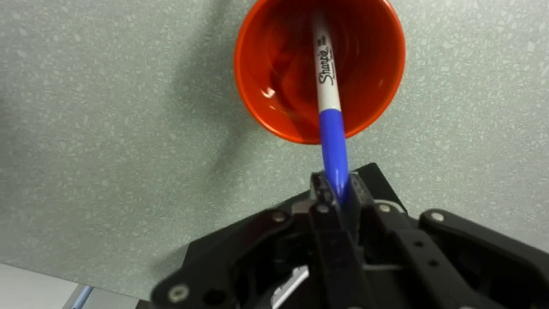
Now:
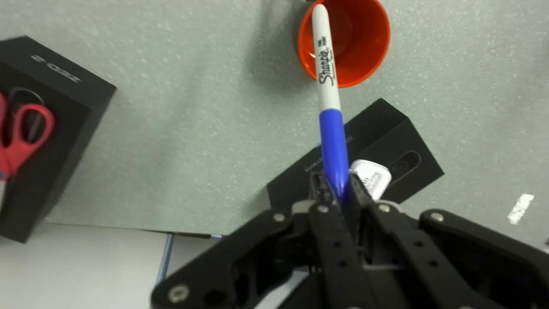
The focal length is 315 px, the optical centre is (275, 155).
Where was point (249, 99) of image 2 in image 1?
[179, 122]
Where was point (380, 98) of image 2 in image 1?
[372, 163]
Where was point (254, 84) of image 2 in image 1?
[190, 102]
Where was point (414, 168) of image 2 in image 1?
hidden
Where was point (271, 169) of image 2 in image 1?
[199, 225]
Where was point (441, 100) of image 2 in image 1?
[460, 184]
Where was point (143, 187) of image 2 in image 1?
[10, 210]
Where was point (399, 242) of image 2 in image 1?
on the gripper
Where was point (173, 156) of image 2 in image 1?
[57, 177]
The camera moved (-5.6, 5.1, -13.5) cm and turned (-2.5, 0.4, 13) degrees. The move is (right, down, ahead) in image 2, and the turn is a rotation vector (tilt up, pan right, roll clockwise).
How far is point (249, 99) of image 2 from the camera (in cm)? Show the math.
Same point in image 1: (179, 122)
Lens distortion: small
Corrected for the turn = (179, 122) rotated by (2.5, -0.4, -13) degrees = (170, 131)
Disparity in x = 170 - 249 = -79 px
Pixels from centre = 170 - 275 = -105 px
Depth = (focal length · move right - pixels from centre · move ahead) / disparity = (315 · (-5.6) - (-105) · (-13.5)) / (-79) = (-1764 - 1417.5) / (-79) = -3181.5 / (-79) = 40.3 cm
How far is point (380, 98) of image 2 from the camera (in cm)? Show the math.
Same point in image 1: (372, 163)
Lens distortion: small
Corrected for the turn = (372, 163) rotated by (2.5, -0.4, -13) degrees = (368, 128)
Disparity in y = 128 - 98 = 30 px
Pixels from centre = 128 - 155 = -27 px
Depth = (focal length · move down - pixels from centre · move ahead) / disparity = (315 · 5.1 - (-27) · (-13.5)) / 30 = (1606.5 - 364.5) / 30 = 1242 / 30 = 41.4 cm
